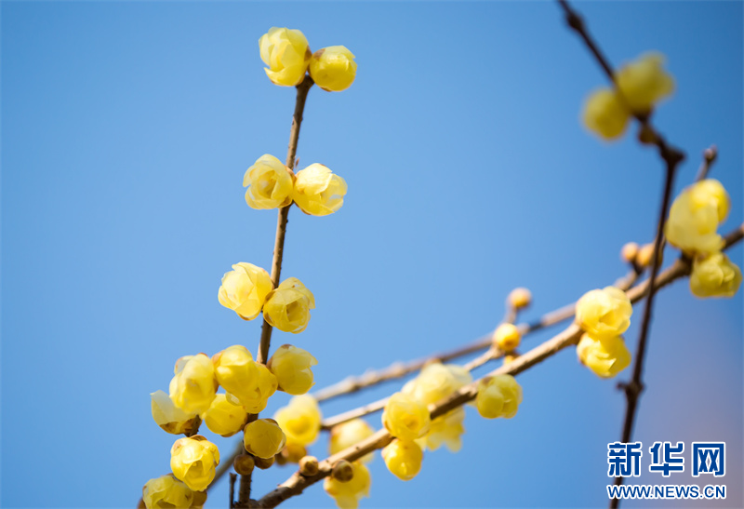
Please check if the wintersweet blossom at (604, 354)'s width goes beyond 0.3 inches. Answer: yes
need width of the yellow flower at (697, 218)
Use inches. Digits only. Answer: 0.7
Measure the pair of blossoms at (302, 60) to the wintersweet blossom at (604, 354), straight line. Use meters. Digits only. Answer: 0.139
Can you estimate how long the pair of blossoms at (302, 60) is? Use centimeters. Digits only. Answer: 3.1
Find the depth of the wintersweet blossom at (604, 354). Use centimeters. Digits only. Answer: 30.1
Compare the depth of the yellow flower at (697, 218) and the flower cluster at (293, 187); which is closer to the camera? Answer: flower cluster
